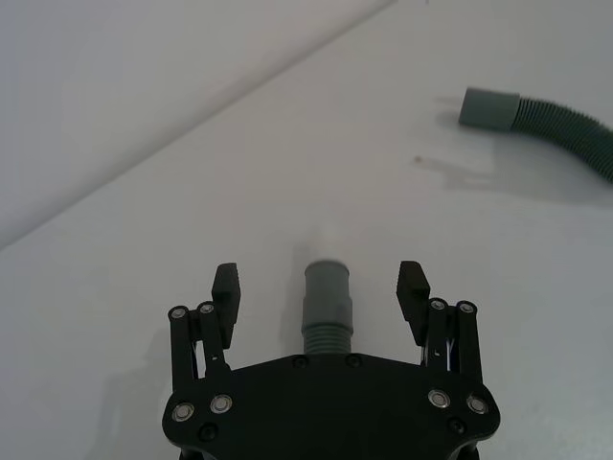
**Question:** For this photo, is the point at (19, 395) or the point at (229, 81) closer to the camera? Tell me briefly.
**Answer:** Looks like the point at (19, 395).

**Question:** For this photo, is the point at (530, 24) or the point at (33, 54) closer to the camera? Tell me briefly.
**Answer:** Looks like the point at (33, 54).

**Question:** For this photo, is the point at (470, 133) or the point at (370, 273) closer to the camera? Tell me briefly.
**Answer:** Looks like the point at (370, 273).

